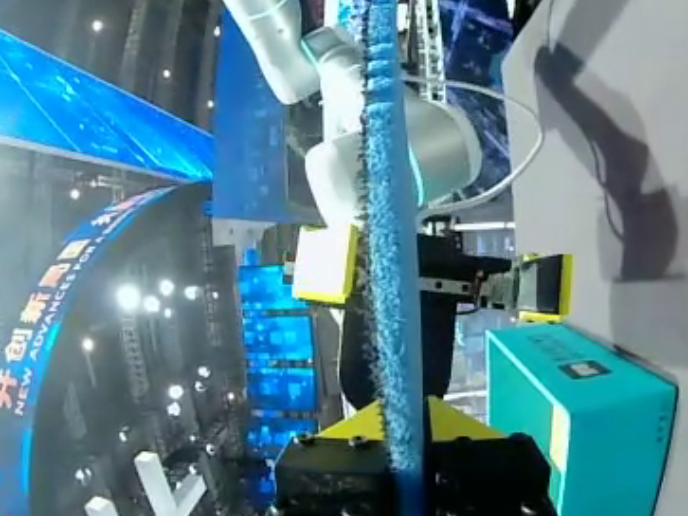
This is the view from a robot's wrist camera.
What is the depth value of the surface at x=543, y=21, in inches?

Around 23.2 inches.

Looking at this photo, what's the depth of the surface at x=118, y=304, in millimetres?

Around 4688 millimetres.

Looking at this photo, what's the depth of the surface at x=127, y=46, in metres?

Around 4.320 metres.

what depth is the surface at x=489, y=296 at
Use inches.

Around 8.1 inches.

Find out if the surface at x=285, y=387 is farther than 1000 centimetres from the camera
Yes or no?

No.

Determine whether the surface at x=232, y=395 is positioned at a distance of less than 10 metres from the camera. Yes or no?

Yes.

